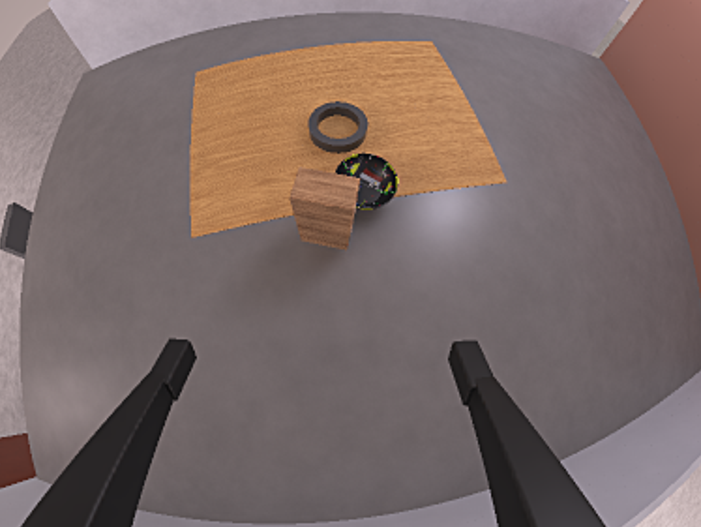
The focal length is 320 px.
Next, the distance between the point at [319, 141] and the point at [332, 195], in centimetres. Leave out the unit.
22
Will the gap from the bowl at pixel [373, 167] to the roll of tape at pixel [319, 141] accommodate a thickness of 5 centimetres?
no
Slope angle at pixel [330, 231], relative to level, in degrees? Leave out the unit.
90
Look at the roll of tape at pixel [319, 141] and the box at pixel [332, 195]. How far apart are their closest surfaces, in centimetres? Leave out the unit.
13
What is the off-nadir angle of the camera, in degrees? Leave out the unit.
15
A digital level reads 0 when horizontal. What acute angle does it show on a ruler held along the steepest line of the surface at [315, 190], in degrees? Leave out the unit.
1
